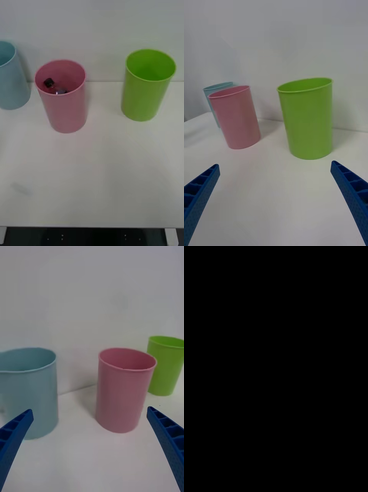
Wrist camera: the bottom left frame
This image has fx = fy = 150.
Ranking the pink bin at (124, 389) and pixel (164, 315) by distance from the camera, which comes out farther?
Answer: pixel (164, 315)
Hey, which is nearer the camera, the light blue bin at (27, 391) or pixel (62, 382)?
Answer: the light blue bin at (27, 391)
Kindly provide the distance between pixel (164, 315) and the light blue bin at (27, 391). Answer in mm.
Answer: roughly 733 mm
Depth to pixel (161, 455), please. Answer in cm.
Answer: roughly 39.5 cm
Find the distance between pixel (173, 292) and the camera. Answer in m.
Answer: roughly 0.725 m
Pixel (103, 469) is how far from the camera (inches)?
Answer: roughly 14.3 in
